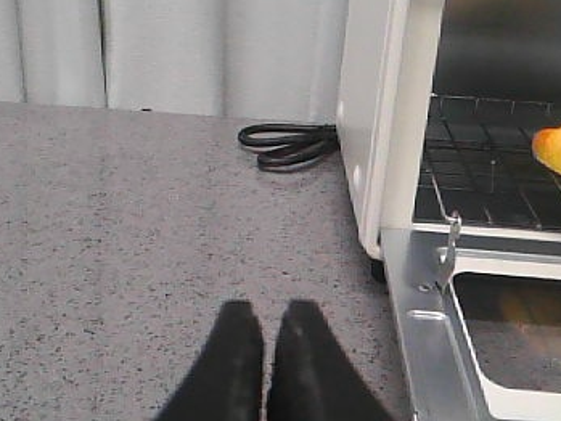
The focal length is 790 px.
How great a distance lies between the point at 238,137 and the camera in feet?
2.104

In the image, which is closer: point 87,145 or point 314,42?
point 87,145

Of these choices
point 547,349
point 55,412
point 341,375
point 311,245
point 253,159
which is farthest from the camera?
point 253,159

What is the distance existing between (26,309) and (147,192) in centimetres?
15.6

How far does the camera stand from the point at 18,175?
0.570 meters

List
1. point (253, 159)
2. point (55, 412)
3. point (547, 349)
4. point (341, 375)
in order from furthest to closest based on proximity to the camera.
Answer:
point (253, 159) > point (547, 349) > point (55, 412) > point (341, 375)

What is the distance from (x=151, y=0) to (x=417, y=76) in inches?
13.37

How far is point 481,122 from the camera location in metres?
0.556

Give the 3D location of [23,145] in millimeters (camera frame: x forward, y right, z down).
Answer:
(620, -202, -51)

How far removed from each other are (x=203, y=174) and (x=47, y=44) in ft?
0.692

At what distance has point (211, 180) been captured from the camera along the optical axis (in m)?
0.586

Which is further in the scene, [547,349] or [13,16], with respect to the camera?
[13,16]

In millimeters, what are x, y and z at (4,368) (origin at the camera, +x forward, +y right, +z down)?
(382, -130, 74)

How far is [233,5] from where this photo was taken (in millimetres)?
682

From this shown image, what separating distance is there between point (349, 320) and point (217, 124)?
303 millimetres

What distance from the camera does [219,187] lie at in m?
0.579

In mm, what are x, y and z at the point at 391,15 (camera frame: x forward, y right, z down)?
(389, 55, -97)

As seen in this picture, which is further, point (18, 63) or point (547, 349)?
point (18, 63)

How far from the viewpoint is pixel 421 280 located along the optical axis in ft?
1.316

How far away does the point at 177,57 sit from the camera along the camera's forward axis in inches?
27.06

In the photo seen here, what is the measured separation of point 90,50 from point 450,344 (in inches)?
17.73

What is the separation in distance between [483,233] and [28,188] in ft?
1.014

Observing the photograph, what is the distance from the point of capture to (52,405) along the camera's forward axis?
363 mm
